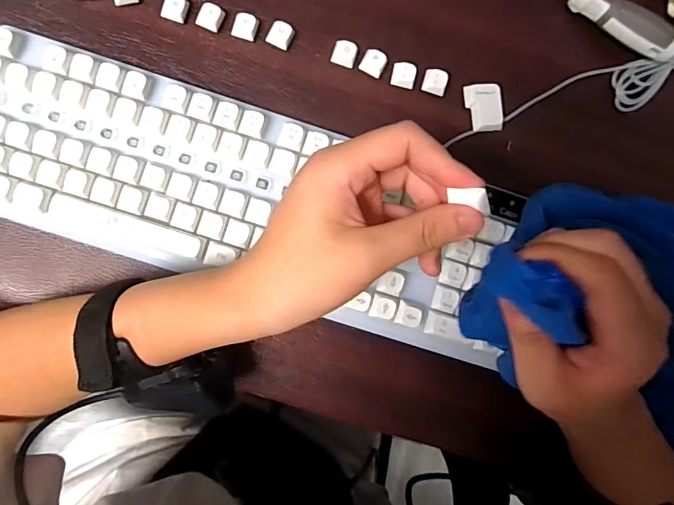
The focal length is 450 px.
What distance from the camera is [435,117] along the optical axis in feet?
1.151

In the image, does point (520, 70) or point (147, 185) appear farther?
point (520, 70)

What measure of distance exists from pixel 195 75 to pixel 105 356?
8.25 inches

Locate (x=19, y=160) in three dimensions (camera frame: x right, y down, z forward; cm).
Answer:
(-21.4, -6.2, 27.4)

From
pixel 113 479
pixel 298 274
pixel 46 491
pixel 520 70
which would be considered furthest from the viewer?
pixel 113 479

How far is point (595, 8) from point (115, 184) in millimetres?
392

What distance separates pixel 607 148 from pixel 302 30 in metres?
0.265

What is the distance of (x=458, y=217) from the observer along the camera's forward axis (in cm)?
20.6

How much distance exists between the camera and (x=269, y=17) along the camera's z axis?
1.073ft

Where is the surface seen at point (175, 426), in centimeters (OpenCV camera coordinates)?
(-17.6, 18.7, 48.5)

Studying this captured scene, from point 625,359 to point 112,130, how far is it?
322mm

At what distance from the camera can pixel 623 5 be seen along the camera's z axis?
357 millimetres

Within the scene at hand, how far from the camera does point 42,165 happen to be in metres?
0.277

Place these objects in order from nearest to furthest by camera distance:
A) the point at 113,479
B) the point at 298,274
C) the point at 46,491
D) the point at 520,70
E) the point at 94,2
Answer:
the point at 298,274, the point at 46,491, the point at 94,2, the point at 520,70, the point at 113,479

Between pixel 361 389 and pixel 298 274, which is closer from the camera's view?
pixel 298 274

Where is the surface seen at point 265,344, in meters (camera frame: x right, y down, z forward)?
(-0.053, 0.065, 0.324)

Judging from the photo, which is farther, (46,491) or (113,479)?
(113,479)

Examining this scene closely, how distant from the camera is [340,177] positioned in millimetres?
196

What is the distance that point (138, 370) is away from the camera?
235 millimetres

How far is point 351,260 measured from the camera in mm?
201

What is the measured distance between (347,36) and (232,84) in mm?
98

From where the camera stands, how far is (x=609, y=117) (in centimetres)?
38.7

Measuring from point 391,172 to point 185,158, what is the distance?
152 millimetres
